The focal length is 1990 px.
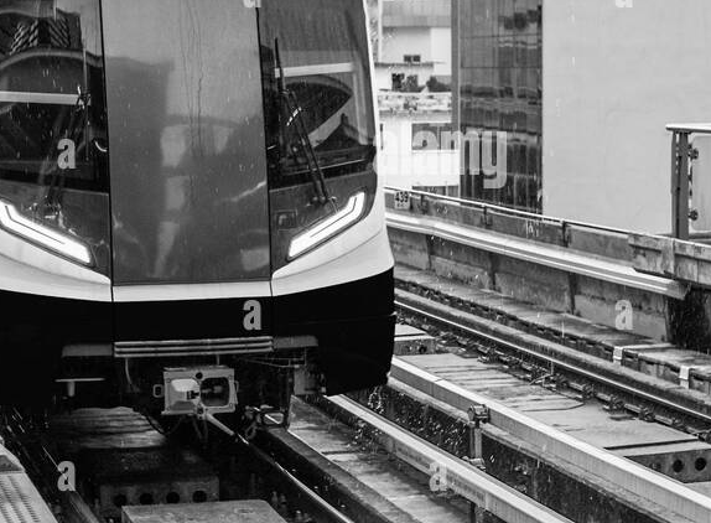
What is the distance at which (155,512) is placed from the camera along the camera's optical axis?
11275mm

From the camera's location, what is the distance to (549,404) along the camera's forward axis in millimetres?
14412

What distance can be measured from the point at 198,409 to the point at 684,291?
6.21 metres

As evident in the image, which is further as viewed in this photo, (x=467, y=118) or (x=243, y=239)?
(x=467, y=118)

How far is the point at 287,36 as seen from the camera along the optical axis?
11.8 m

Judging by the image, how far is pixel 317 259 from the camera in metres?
11.7

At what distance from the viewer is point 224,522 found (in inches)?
433

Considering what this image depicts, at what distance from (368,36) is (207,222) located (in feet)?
5.01

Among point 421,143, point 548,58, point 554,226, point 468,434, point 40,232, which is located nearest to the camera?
point 40,232

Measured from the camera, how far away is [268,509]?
1134cm

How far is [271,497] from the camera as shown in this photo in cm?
1254

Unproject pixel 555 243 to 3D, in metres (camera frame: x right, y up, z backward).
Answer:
(2.08, 0.19, -20.63)

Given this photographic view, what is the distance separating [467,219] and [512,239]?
2458mm

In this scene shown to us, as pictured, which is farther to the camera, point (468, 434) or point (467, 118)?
point (467, 118)

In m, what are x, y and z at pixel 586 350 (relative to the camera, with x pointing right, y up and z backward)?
(2.01, -0.77, -17.28)

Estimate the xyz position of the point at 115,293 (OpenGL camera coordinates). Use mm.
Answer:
(-1361, -179, -11373)

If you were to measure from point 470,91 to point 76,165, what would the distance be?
33.7 m

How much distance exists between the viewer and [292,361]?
11.9 meters

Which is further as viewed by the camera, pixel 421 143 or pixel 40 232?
pixel 421 143

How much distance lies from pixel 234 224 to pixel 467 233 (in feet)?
38.0

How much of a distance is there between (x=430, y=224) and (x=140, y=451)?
11.5 metres

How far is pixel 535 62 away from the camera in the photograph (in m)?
39.7

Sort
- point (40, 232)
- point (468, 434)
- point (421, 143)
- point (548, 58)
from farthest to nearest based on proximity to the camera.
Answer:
1. point (421, 143)
2. point (548, 58)
3. point (468, 434)
4. point (40, 232)
